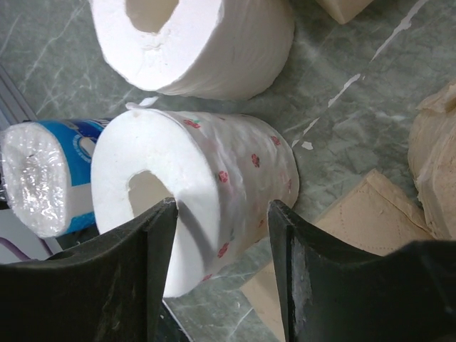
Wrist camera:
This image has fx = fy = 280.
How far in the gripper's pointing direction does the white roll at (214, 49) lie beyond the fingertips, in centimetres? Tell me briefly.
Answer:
The white roll at (214, 49): 6.2 centimetres.
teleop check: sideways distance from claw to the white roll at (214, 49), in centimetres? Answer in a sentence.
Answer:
It's 0.7 centimetres left.
